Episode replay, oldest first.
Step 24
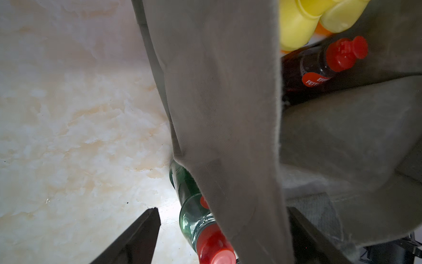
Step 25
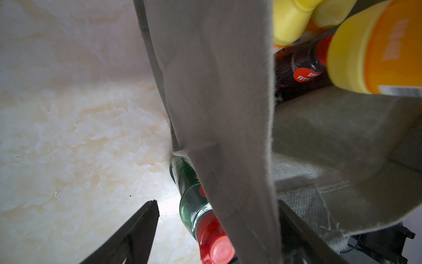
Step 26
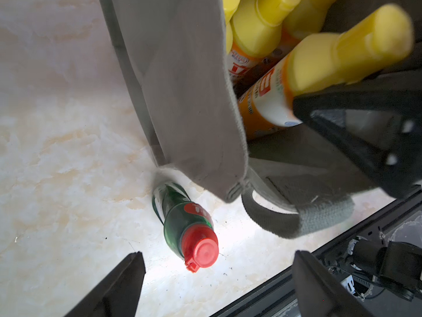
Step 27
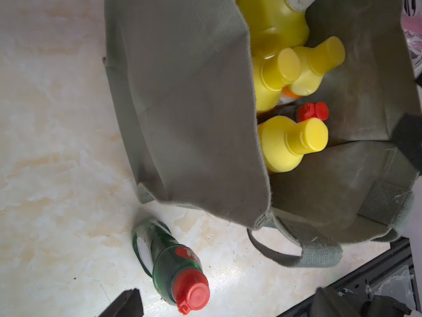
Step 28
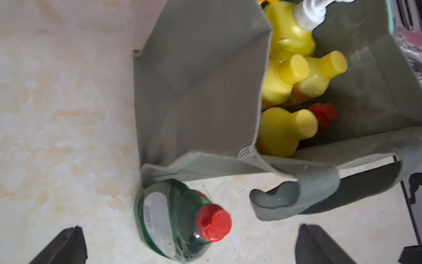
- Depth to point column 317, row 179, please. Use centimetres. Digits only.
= 22.3
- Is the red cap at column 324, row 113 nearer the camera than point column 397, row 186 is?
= yes
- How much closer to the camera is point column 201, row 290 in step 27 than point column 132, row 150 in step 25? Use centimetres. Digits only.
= 7.8
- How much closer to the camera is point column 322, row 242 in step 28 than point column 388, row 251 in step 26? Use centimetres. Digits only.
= 29.0
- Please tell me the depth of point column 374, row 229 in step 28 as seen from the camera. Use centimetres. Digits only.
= 67.7
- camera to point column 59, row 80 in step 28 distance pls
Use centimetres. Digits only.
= 41.2
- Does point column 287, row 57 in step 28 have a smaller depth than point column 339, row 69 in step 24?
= no
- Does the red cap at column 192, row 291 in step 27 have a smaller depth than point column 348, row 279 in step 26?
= yes
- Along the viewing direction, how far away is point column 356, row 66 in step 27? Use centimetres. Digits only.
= 24.5
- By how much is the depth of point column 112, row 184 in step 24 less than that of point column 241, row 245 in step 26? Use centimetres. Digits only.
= 10.6
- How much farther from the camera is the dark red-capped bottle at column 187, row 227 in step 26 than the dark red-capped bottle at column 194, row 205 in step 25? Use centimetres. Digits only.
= 2.9
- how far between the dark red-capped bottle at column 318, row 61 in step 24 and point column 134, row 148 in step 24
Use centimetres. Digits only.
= 29.6
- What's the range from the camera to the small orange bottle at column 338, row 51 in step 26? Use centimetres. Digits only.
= 11.6
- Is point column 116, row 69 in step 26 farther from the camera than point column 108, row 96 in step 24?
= yes
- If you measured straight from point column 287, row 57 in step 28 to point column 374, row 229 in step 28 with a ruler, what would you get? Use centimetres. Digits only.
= 47.7
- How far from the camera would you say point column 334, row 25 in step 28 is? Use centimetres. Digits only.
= 40.0
